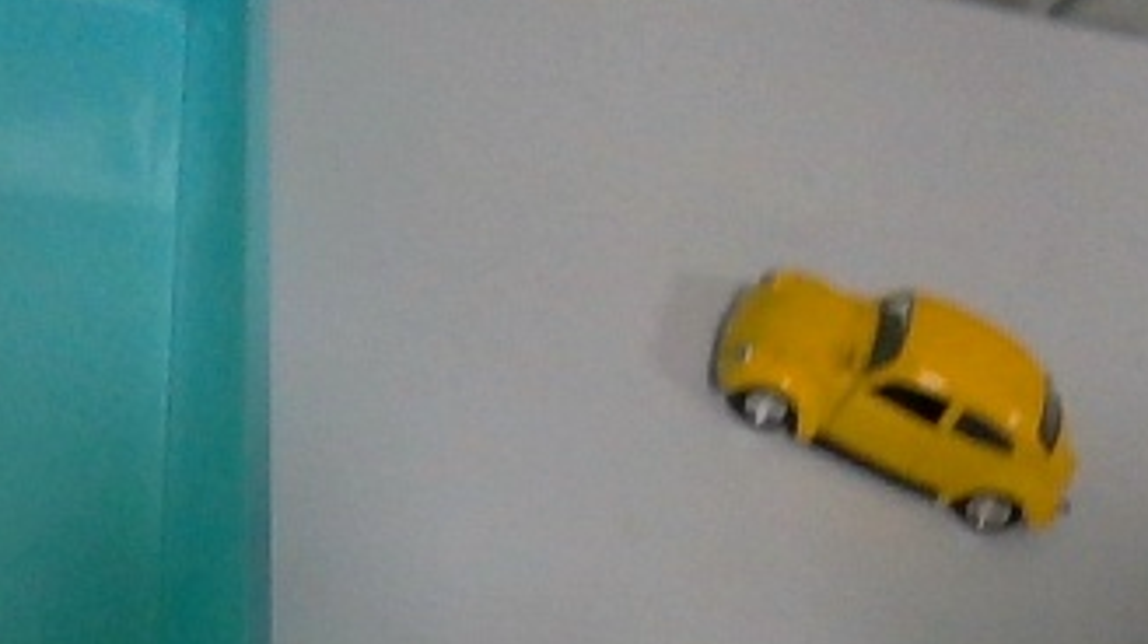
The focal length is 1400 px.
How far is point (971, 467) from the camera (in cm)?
37.4
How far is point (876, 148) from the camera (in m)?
0.465
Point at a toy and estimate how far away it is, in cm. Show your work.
Position in the image: (901, 383)
Edges: (733, 309), (1072, 467)
Apparent size = √((1072 - 733)² + (467 - 309)²) = 374 px
Real size ≈ 10.0 cm
Depth = focal length × real size / apparent size = 1400 × 10.0 / 374 = 37.4 cm
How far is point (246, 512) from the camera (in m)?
0.214
